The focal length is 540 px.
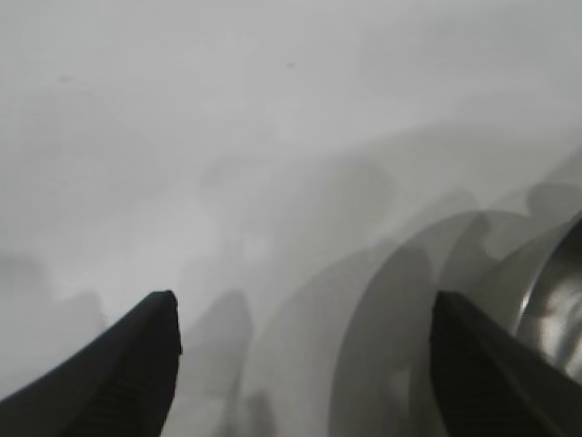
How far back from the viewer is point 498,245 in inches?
12.46

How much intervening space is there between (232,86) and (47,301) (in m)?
0.13

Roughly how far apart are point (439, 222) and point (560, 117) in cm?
13.6

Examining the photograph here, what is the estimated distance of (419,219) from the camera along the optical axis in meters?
0.30

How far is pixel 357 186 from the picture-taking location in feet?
0.94

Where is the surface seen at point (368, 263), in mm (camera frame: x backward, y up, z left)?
(-278, -23, -40)

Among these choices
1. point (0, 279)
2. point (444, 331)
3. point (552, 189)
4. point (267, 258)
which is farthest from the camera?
point (552, 189)

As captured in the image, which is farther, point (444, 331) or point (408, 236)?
point (408, 236)

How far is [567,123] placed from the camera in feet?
1.20

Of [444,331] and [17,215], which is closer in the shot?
[444,331]

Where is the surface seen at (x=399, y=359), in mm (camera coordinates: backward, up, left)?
(-271, -70, -54)

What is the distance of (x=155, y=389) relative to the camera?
107 millimetres

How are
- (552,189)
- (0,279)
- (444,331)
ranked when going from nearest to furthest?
(444,331)
(0,279)
(552,189)

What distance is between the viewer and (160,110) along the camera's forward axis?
9.92 inches

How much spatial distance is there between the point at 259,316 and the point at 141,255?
0.06 m

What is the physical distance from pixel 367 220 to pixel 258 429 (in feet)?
0.38

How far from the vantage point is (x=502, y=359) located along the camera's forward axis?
0.298 feet

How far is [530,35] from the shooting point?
37.5 centimetres

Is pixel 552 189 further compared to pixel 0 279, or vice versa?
pixel 552 189

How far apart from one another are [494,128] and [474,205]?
0.06 metres

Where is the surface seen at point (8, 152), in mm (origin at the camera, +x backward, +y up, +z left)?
(-221, 26, 112)

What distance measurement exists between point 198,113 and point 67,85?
57 millimetres

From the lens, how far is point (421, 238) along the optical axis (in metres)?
0.30
